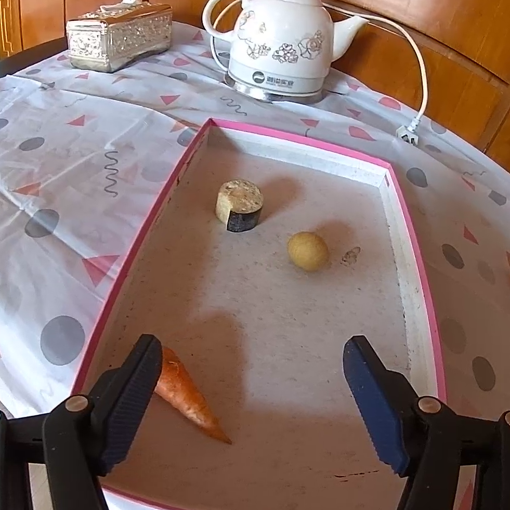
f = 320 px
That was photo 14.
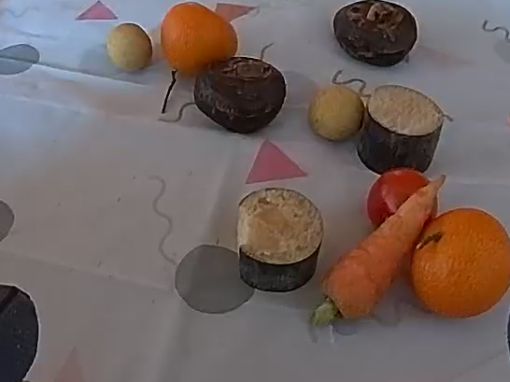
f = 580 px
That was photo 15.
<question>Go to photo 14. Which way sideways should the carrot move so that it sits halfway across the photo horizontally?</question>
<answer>right</answer>
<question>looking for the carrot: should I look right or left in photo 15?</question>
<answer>right</answer>
